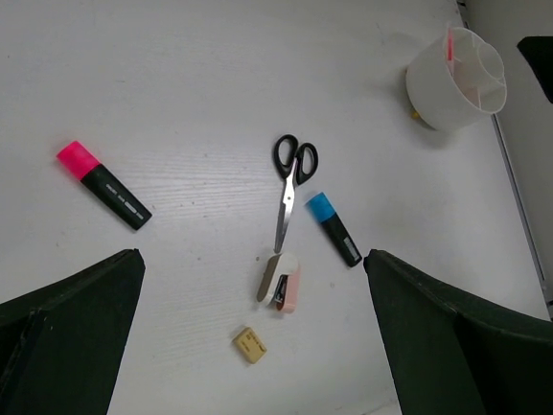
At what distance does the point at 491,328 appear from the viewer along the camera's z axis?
0.231ft

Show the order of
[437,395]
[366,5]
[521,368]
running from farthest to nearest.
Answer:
[366,5]
[437,395]
[521,368]

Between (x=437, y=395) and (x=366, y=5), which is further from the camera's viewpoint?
(x=366, y=5)

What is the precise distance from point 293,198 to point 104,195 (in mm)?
222

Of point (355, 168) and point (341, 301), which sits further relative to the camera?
point (355, 168)

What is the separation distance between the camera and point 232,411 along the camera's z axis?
1.248 feet

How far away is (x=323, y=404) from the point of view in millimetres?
429

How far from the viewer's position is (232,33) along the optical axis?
50.4 centimetres

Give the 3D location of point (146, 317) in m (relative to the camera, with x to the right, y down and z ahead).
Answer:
(-0.129, 0.109, 0.365)

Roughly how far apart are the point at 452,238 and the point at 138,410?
20.24 inches

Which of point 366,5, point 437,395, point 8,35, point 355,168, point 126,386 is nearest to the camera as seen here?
point 437,395

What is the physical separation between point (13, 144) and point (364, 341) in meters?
0.450

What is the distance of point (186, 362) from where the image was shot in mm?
372

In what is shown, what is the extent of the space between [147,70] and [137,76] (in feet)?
0.047

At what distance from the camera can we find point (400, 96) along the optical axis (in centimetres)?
63.6

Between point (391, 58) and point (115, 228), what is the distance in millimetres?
532

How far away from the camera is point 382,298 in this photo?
5.17 inches

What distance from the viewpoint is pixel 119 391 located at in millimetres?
338

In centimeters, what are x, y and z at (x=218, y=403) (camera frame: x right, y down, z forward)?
(-5.9, 20.1, 37.6)

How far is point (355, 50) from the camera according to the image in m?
0.612

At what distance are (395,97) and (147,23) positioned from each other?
39.9cm

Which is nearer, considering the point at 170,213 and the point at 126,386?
the point at 126,386

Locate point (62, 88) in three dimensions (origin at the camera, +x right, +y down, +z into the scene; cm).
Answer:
(-22.1, -12.3, 38.3)
